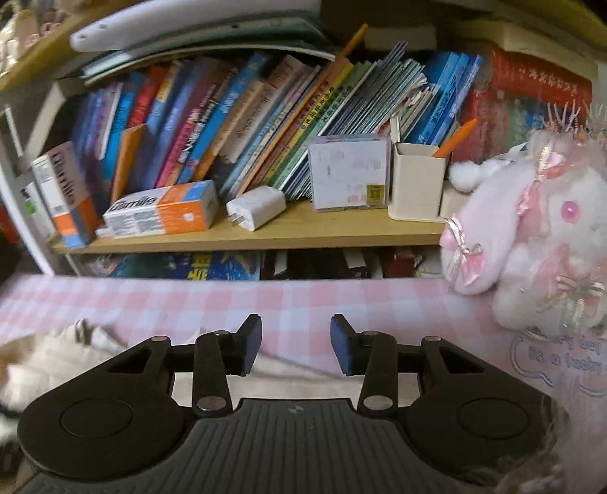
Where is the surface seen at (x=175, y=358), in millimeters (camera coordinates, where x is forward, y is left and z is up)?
(80, 37, -33)

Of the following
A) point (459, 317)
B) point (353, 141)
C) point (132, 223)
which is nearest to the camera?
point (459, 317)

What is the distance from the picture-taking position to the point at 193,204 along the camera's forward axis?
0.29 metres

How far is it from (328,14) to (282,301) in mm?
319

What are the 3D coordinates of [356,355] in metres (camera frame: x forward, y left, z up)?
(0.091, -0.021, -0.034)

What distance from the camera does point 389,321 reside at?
236 mm

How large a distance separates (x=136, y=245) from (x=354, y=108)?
0.30 metres

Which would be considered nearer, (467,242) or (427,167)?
(467,242)

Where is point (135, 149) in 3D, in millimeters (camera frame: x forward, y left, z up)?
(305, 201, 133)

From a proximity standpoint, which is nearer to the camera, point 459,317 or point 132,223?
point 459,317

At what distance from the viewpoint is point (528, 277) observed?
0.567 ft

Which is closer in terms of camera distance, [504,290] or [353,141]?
[504,290]

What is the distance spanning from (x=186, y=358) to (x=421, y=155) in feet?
0.86

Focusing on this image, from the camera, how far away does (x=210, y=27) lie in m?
0.18

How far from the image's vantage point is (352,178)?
0.943 ft

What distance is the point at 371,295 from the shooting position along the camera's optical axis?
0.26m

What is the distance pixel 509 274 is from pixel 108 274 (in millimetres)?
517

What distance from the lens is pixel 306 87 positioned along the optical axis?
0.26m

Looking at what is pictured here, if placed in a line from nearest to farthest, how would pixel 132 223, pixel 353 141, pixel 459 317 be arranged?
pixel 459 317 < pixel 353 141 < pixel 132 223

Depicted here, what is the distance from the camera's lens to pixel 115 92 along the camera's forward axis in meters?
0.26

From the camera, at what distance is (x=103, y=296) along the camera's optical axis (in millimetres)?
298

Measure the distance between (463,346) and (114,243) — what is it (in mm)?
404

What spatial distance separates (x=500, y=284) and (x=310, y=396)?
181mm
